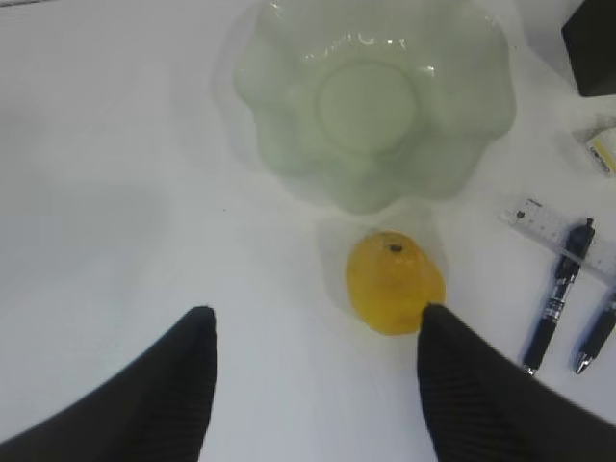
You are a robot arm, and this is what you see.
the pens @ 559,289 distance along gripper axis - 230 millimeters
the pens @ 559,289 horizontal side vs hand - Right
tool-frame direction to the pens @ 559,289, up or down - Down
